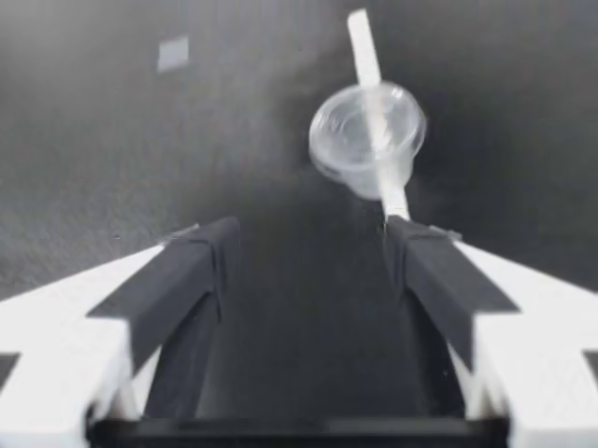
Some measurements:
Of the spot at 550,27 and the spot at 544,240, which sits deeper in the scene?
the spot at 550,27

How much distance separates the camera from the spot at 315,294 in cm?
24.0 cm

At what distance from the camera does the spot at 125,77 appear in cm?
35.1 cm

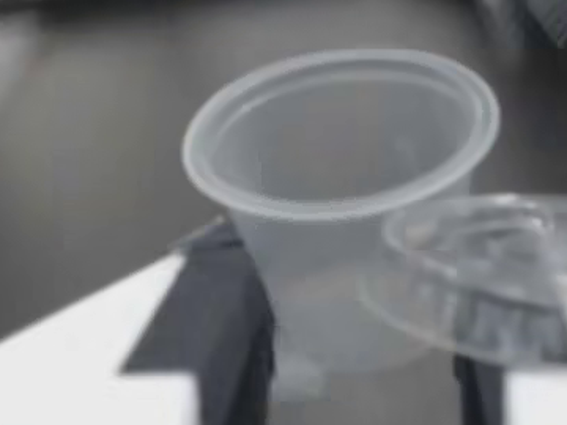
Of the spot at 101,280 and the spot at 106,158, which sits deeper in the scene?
the spot at 106,158

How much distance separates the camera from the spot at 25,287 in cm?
43.1 cm

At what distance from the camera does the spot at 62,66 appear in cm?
61.6 cm

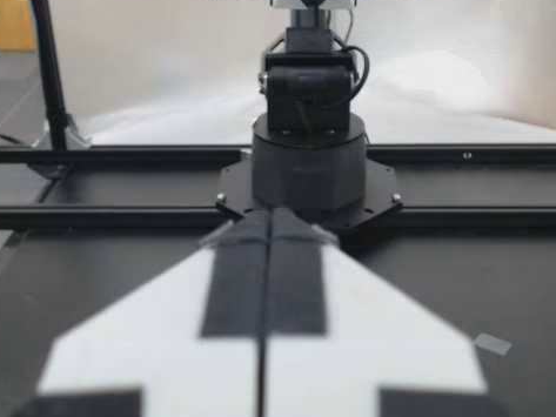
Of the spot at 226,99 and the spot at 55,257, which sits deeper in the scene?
the spot at 226,99

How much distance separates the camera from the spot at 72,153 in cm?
99.4 cm

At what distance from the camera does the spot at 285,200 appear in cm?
75.8 cm

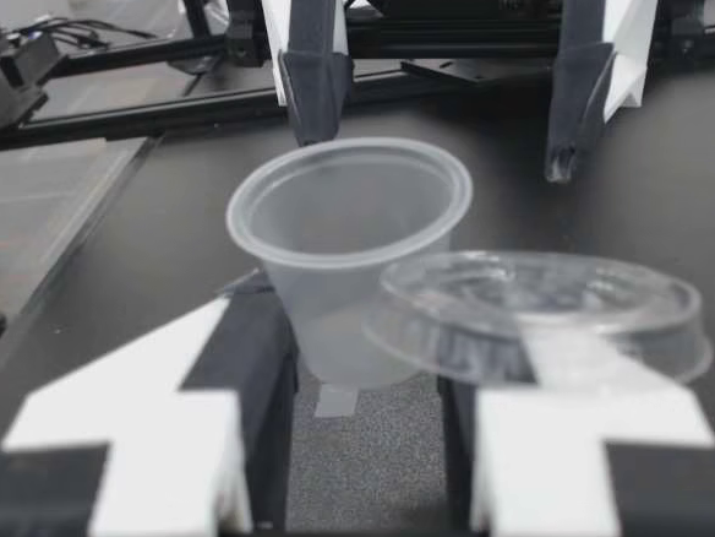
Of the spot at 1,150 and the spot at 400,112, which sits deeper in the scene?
the spot at 1,150

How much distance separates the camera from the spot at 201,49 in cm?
82.5 cm

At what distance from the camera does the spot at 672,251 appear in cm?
39.8 cm

